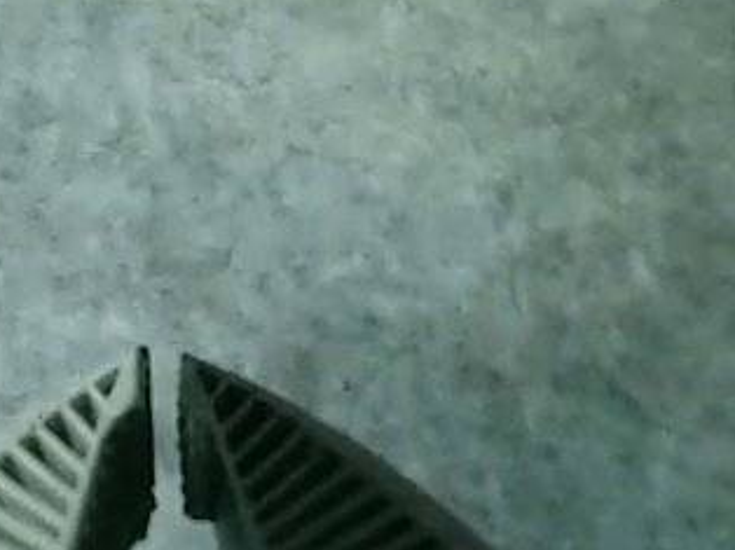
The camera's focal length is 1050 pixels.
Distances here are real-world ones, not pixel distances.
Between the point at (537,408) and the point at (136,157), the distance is 3.0 in.
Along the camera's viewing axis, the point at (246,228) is 6.7 in out.
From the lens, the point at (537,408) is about 6.5 in away.
